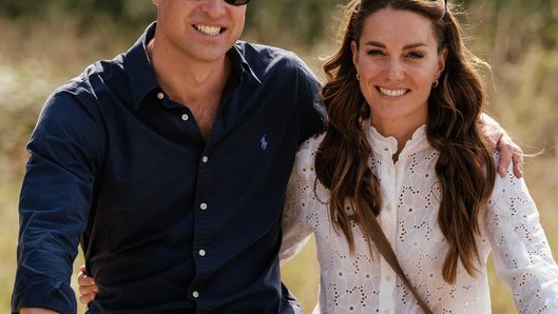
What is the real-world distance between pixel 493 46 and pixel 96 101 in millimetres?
15895

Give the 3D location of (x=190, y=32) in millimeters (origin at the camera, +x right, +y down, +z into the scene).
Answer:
(-312, -440, 8018)

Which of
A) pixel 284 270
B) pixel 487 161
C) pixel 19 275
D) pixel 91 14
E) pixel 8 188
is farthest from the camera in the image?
pixel 91 14

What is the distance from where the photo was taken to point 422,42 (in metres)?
7.72

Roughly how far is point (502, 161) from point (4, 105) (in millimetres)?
17169

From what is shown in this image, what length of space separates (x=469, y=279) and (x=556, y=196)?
9.88m

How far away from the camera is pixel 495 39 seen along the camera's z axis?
2334 cm

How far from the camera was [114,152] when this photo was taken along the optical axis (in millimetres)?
7718

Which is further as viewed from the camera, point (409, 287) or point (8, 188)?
point (8, 188)

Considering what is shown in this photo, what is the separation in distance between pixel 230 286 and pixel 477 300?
86cm

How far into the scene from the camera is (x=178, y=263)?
7902mm

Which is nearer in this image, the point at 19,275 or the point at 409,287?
the point at 19,275

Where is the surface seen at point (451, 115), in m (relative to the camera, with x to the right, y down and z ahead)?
(0.60, -0.14, 7.89)

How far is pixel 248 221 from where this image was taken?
8.08 m

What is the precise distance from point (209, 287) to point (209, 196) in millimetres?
315

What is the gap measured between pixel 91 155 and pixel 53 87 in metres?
17.8

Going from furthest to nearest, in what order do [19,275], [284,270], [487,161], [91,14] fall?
[91,14] → [284,270] → [487,161] → [19,275]

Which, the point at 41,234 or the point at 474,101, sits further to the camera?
the point at 474,101

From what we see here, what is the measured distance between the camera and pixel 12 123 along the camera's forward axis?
78.9ft

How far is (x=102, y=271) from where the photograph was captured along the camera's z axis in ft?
26.5

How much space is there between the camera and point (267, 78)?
8458 millimetres

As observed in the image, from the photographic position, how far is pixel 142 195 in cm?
780

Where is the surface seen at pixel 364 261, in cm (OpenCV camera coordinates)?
(29, 36, 785)
